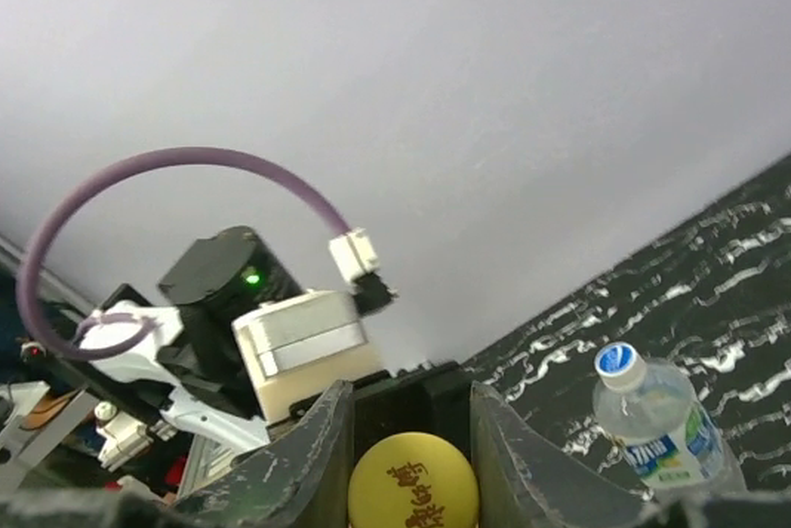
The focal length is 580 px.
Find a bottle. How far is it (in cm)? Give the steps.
Pixel: (648, 408)
Endpoints: (622, 450), (699, 403)
Span in the image = √((699 − 622)² + (450 − 403)²) = 90 px
Physical span ≈ 6.3 cm
Distance = focal length × physical span / span in the image = 580 × 6.3 / 90 = 40.6 cm
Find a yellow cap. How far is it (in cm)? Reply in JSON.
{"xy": [414, 487], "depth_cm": 12.1}
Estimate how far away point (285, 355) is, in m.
0.219
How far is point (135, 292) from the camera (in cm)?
56.0
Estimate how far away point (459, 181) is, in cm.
75.3
